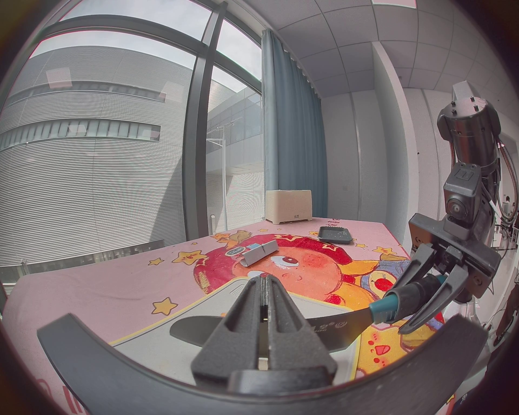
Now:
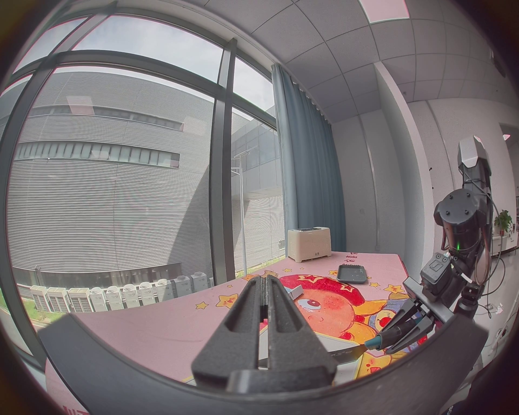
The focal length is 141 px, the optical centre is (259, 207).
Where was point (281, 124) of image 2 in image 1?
[267, 89]
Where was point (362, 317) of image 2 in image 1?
[352, 277]
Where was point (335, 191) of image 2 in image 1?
[319, 165]
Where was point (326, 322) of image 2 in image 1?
[305, 282]
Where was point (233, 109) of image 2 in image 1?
[215, 68]
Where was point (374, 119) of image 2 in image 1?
[365, 99]
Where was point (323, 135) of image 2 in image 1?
[312, 108]
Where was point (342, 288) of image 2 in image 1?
[324, 246]
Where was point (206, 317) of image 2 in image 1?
[157, 273]
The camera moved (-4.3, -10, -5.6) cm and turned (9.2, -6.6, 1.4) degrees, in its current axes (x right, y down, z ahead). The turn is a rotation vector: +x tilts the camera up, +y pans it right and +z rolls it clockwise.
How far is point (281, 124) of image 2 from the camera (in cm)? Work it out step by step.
Same point in image 1: (267, 89)
Lens distortion: too large to triangulate
Estimated depth ≈ 120.3 cm
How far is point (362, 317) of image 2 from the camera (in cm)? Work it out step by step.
Same point in image 1: (352, 277)
Lens distortion: too large to triangulate
Estimated depth ≈ 22.9 cm
